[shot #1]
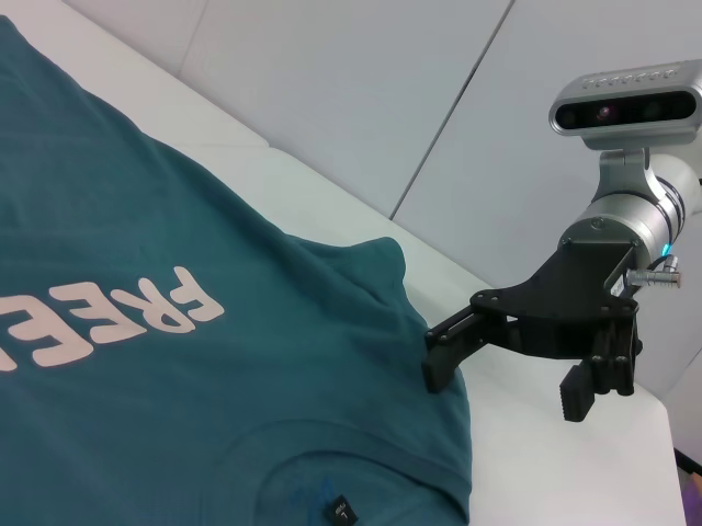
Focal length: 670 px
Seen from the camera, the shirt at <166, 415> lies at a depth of 13.1 inches.
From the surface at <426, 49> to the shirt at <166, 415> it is 24.3 inches.
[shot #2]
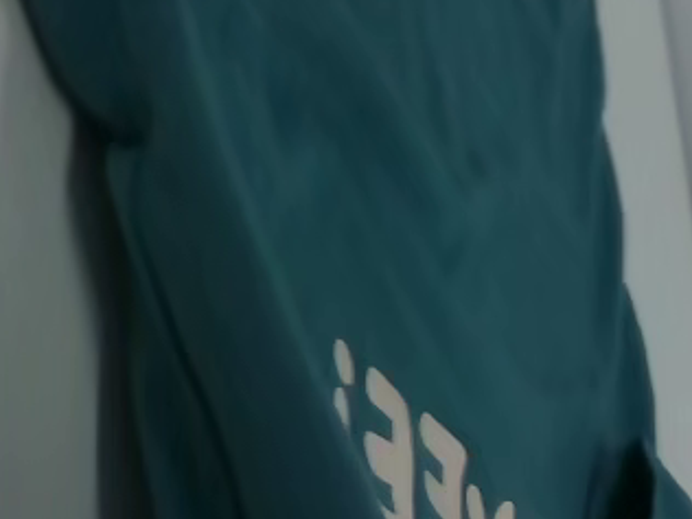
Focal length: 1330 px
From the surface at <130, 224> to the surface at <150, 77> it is 1.2 inches.
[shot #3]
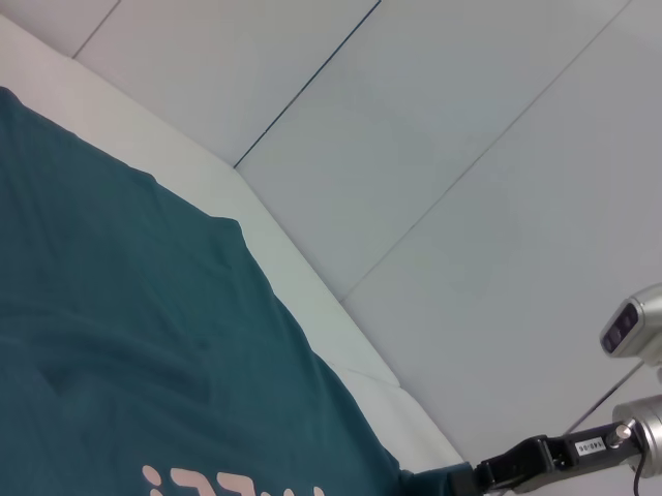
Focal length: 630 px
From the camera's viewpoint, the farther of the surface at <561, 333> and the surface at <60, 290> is the surface at <561, 333>.
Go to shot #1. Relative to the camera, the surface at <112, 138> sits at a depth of 24.0 inches.
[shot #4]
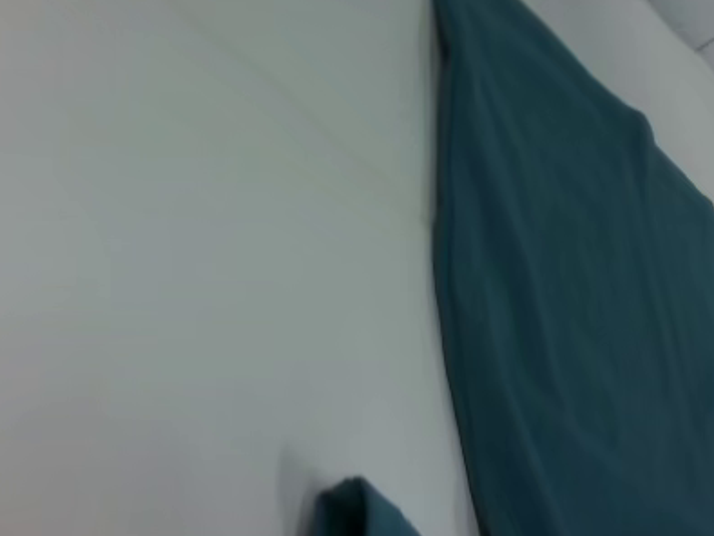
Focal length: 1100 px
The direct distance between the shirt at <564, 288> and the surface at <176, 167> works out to 8.4 inches.
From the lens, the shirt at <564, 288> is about 17.8 inches away.
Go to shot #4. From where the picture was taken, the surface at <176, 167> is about 11.3 inches away.
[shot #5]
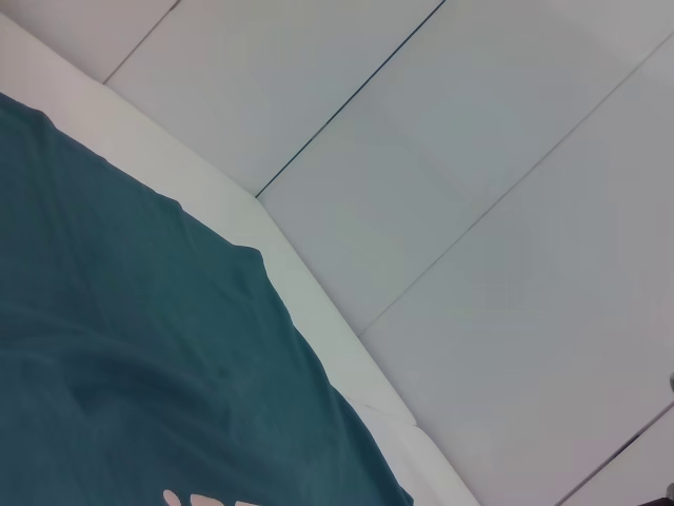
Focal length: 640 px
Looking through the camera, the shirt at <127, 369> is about 15.7 inches away.
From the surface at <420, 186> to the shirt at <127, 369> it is 29.6 inches.
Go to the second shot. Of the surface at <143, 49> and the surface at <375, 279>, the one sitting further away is the surface at <375, 279>.
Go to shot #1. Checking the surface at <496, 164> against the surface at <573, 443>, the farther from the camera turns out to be the surface at <496, 164>.
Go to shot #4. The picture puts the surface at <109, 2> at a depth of 12.0 inches.
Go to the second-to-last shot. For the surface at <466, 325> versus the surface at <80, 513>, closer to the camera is the surface at <80, 513>.
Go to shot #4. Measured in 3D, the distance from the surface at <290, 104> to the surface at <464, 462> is 5.0 inches.
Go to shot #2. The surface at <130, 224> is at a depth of 10.4 inches.
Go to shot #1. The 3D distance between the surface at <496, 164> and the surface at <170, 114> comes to 15.3 inches.
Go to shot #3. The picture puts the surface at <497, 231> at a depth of 36.6 inches.
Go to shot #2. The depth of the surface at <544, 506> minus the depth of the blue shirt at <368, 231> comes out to 3.8 inches.
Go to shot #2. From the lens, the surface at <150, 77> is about 10.6 inches away.
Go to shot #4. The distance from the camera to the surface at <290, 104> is 14.1 inches.
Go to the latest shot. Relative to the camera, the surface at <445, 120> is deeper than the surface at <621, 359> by 10.2 inches.
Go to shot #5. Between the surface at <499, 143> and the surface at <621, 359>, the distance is 14.9 inches.
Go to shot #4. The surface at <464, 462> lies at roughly 12.8 inches from the camera.
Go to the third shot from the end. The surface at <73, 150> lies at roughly 25.1 inches from the camera.
